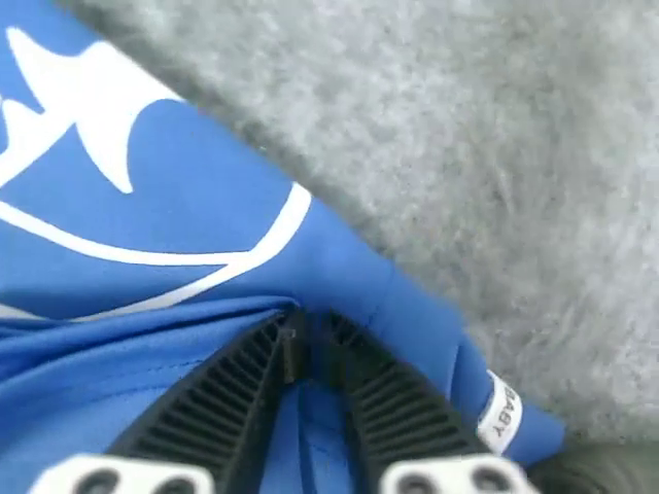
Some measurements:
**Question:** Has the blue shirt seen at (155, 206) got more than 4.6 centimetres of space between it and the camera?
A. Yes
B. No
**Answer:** A.

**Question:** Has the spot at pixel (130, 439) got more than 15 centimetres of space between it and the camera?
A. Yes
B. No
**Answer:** B.

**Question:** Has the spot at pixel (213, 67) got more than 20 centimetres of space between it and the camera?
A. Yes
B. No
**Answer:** B.

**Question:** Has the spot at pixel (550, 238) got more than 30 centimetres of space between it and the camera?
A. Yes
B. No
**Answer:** B.

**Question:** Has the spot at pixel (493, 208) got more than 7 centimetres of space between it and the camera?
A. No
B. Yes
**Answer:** B.

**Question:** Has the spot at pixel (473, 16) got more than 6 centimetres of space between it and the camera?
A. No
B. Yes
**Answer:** B.

